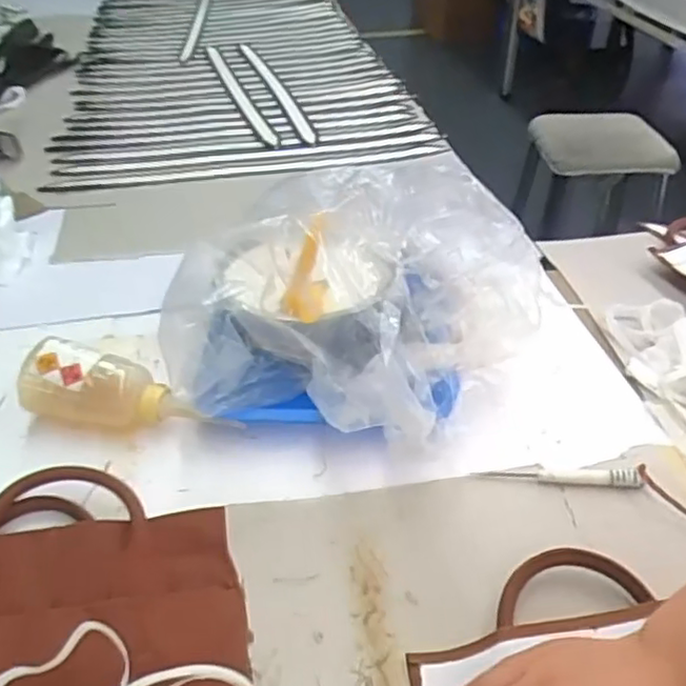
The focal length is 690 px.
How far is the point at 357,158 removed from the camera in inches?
40.78

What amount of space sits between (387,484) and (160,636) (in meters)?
0.196

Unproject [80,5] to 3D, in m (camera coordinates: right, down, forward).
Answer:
(-0.847, -1.088, 2.237)

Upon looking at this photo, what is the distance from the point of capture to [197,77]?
1.346m

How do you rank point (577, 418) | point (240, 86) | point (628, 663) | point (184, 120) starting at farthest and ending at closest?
point (240, 86)
point (184, 120)
point (577, 418)
point (628, 663)

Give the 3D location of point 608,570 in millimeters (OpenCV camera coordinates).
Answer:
(175, 150, 457)

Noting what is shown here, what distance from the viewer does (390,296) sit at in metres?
0.500

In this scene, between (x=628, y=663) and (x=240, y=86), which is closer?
(x=628, y=663)

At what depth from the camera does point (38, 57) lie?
1393 mm

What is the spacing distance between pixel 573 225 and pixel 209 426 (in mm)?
1641

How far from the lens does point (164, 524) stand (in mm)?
495

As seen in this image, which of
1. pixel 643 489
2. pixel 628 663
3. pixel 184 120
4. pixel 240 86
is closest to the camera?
pixel 628 663

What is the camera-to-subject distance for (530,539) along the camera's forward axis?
0.501 meters

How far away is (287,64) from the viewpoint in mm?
1399

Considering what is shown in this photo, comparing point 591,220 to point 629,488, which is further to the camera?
point 591,220

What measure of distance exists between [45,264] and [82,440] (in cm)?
30.8

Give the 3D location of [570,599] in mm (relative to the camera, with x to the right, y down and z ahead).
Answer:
(149, 168, 455)

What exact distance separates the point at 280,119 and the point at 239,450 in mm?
753

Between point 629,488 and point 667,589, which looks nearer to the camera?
point 667,589

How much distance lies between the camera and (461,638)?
442mm

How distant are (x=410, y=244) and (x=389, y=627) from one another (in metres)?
0.272

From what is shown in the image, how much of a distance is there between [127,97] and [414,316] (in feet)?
3.199

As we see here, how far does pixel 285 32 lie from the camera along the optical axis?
1602 mm
